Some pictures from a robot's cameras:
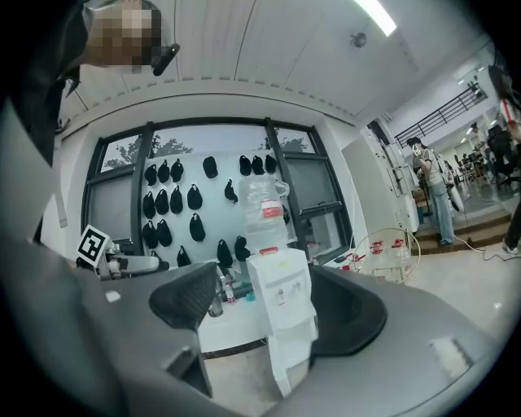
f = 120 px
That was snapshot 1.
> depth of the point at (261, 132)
Close to 1.58 m.
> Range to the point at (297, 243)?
1.35 m.
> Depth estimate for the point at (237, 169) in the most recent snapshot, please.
The point at (237, 169) in the most recent snapshot sits about 1.35 m away.
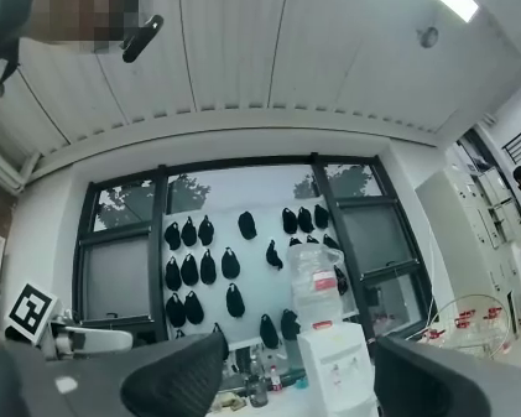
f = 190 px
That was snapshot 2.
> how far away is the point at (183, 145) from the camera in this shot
Maybe 1.73 m.
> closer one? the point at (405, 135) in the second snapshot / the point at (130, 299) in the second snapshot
It looks like the point at (130, 299) in the second snapshot is nearer.
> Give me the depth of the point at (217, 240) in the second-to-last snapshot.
The camera is 1.13 m from the point at (217, 240) in the second-to-last snapshot.
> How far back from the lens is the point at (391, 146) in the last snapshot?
I'd say 1.90 m.
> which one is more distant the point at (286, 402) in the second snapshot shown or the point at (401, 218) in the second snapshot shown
The point at (401, 218) in the second snapshot shown, I'd say.
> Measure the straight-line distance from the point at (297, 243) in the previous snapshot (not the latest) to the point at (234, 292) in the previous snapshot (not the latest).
Just about 0.84 m.
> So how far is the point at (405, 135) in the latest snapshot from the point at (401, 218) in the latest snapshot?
About 1.16 m.
